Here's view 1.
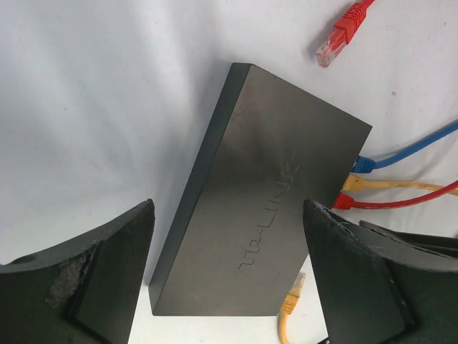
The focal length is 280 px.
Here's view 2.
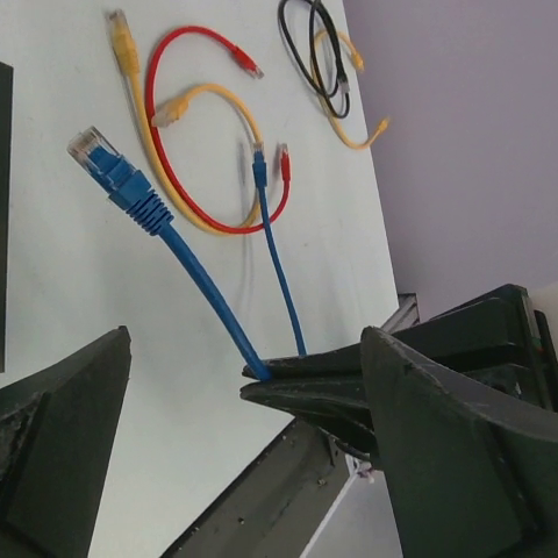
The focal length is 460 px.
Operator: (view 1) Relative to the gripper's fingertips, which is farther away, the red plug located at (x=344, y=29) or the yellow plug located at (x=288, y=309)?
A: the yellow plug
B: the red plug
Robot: A
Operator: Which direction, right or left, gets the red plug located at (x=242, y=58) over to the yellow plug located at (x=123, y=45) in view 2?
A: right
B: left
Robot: B
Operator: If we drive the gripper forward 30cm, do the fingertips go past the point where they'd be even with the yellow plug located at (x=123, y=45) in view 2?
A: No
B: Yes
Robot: B
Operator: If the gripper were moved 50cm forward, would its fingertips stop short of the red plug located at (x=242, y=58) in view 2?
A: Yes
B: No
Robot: B
